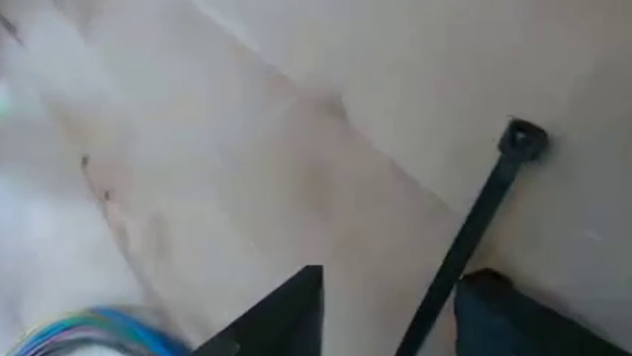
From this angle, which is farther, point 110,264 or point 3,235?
point 3,235

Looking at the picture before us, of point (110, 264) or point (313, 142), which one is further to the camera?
point (110, 264)

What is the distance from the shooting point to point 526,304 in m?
0.073

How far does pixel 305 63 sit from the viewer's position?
10.4 cm

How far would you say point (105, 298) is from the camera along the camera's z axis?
0.145m

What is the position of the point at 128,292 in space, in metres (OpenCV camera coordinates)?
(-0.051, 0.031, 0.138)

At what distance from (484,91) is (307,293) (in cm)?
4.6

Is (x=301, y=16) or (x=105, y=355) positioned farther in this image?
(x=105, y=355)

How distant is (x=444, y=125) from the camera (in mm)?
83

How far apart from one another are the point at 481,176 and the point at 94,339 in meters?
0.122

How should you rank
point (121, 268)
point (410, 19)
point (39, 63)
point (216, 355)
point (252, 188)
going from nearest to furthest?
point (216, 355) → point (410, 19) → point (252, 188) → point (121, 268) → point (39, 63)

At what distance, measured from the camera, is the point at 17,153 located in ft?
0.614

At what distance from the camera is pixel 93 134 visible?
0.155 m

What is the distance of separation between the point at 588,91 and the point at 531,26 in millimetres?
14

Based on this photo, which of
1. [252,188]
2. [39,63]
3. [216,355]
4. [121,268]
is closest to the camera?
[216,355]

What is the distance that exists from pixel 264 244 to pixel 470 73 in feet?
0.180

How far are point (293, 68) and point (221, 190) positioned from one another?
1.30 inches

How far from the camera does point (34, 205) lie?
176 millimetres

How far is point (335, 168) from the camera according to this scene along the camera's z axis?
9.7 cm

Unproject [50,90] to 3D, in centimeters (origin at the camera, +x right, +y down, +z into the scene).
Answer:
(-8.9, -2.9, 17.5)

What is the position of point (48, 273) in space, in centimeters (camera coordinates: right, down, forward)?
(-8.7, 3.1, 16.6)

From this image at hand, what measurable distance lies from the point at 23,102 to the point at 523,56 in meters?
0.175

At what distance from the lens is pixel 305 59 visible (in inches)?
4.10
